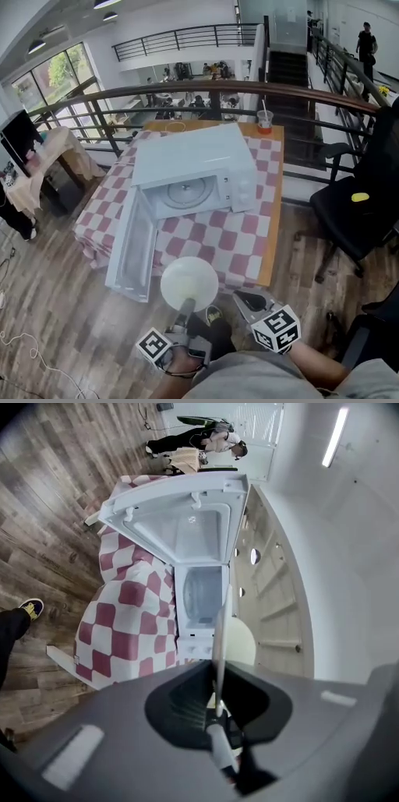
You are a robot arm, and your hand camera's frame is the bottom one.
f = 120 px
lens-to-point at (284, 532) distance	1.532 meters
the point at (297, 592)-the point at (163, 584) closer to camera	the point at (163, 584)
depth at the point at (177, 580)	0.523 meters
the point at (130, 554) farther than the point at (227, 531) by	0.102 meters
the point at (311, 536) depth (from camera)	1.433 meters
